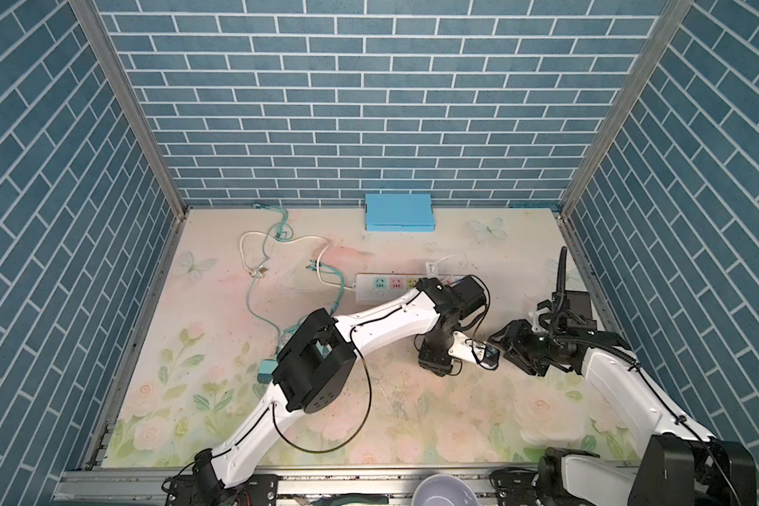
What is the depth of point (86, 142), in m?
0.852
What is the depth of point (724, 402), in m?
0.739
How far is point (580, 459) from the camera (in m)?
0.634
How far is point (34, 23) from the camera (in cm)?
72.1
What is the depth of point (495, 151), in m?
1.130
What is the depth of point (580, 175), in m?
1.176
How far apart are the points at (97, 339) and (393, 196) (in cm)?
84.1
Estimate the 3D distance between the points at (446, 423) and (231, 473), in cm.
43.8
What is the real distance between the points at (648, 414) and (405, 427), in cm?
46.9
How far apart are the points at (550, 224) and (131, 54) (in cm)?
119.7
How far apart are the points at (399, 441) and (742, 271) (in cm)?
69.0
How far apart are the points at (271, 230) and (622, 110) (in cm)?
97.1
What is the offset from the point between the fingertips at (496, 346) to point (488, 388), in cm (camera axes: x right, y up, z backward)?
-1.3, -9.7, -1.4
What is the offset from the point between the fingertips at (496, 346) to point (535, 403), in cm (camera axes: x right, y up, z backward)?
8.3, -12.2, 0.4
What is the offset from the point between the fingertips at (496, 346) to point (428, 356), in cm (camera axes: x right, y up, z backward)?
-15.9, -0.4, 6.8
